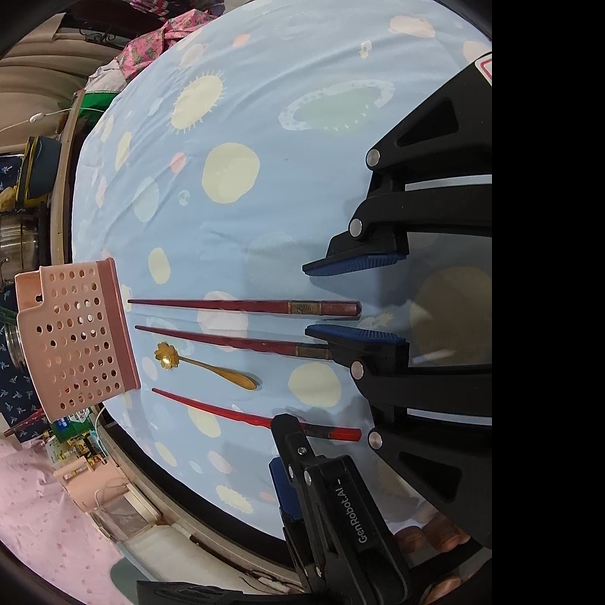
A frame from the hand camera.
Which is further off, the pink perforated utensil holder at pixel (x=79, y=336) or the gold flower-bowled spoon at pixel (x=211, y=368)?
The pink perforated utensil holder.
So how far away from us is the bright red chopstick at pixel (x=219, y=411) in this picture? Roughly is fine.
8 inches.
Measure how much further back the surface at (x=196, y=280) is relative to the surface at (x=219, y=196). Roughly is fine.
1 inch.
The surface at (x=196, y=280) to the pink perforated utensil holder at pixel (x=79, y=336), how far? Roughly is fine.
7 inches.
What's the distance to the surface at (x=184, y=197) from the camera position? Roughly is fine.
7 inches.
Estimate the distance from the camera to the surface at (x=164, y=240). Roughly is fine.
8 inches.
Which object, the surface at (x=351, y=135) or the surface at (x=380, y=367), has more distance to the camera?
The surface at (x=351, y=135).
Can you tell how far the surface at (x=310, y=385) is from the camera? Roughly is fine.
5 inches.
